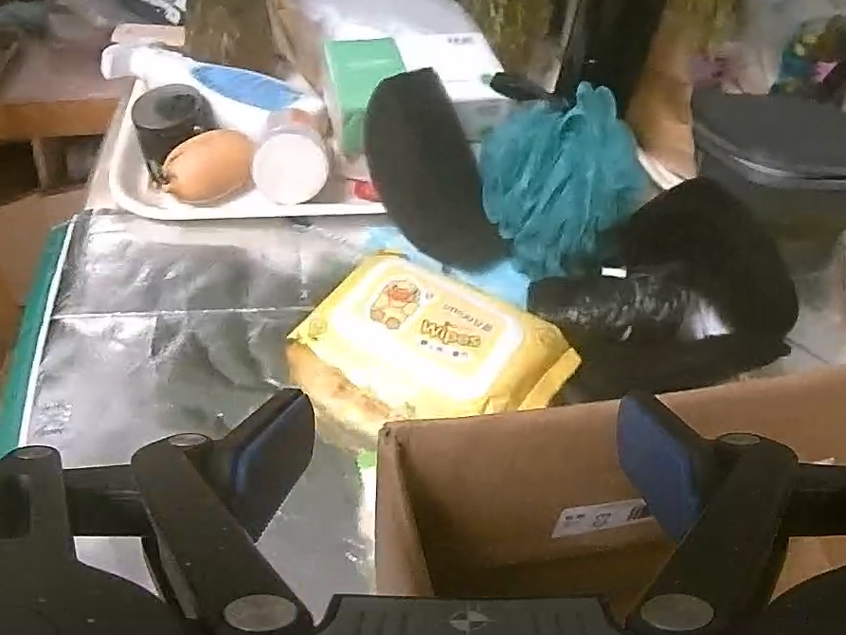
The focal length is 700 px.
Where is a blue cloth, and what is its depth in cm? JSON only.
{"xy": [565, 177], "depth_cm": 40.3}
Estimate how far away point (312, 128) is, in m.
0.472
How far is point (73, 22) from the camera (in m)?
0.693
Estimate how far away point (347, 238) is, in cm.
48.4
